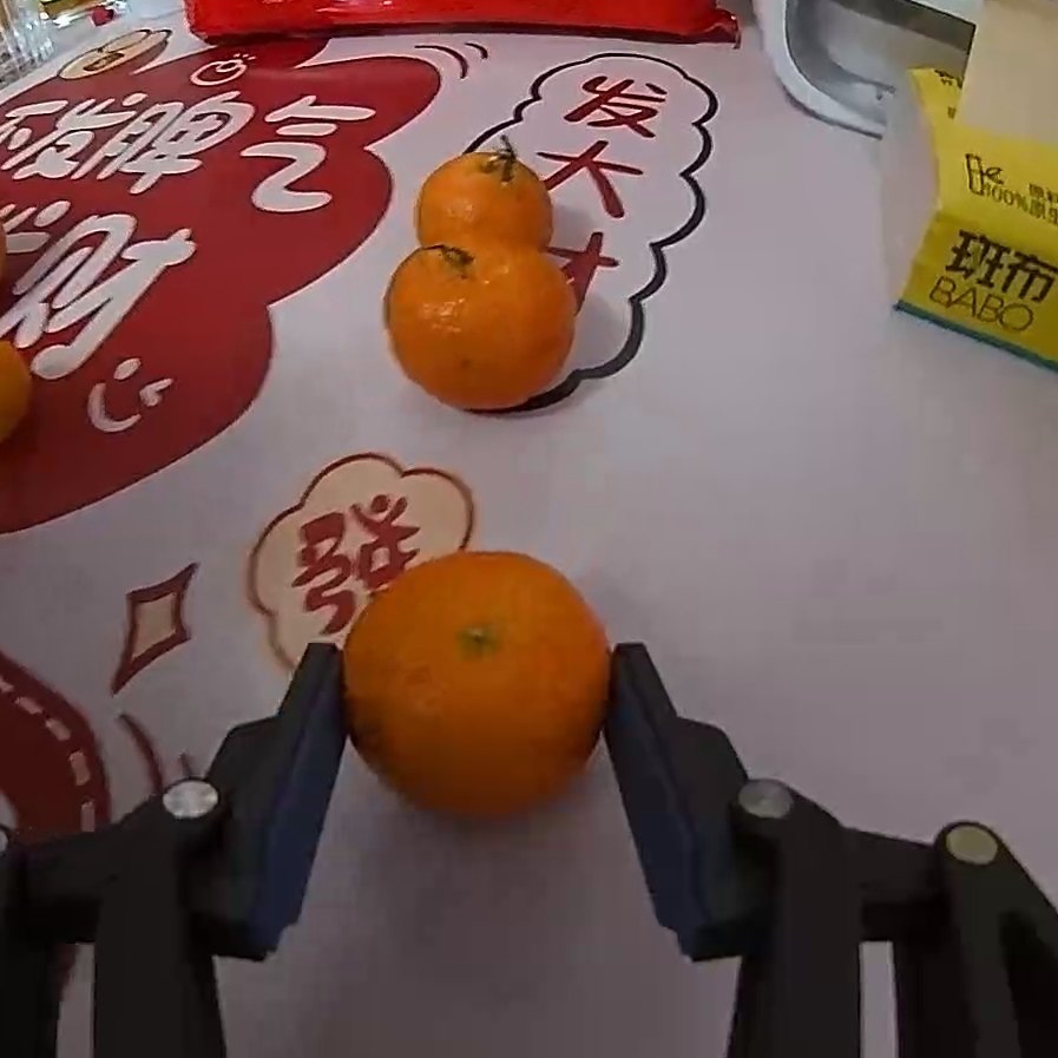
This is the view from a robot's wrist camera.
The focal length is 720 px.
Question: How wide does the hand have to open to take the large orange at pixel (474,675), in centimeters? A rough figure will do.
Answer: 4 centimeters

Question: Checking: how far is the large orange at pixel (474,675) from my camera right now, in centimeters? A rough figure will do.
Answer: Approximately 10 centimeters.

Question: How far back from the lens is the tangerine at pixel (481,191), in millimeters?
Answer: About 183 millimeters.

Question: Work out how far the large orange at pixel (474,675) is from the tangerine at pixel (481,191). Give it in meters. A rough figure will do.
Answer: About 0.13 meters.

